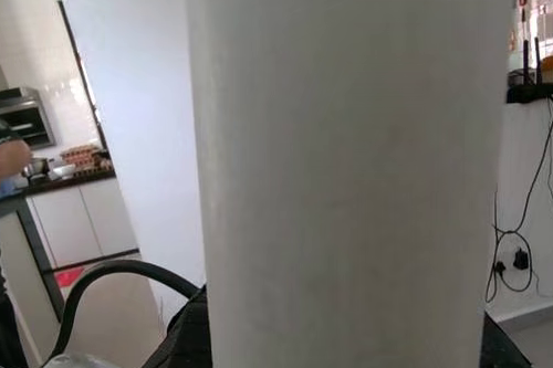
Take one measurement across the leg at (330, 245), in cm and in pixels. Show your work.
Real size ≈ 3.7 cm
Endpoints: (205, 245), (490, 245)
Size in pixels = 490 − 205 = 285 px
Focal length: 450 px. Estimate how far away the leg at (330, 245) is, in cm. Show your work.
Distance from the camera = focal length × real size ÷ size in pixels = 450 × 3.7 ÷ 285 = 5.8 cm
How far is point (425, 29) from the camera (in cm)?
5.3
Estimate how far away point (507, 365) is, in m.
0.07
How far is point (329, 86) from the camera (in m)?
0.05
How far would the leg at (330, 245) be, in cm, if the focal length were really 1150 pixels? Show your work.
Distance from the camera = focal length × real size ÷ size in pixels = 1150 × 3.7 ÷ 285 = 14.9 cm
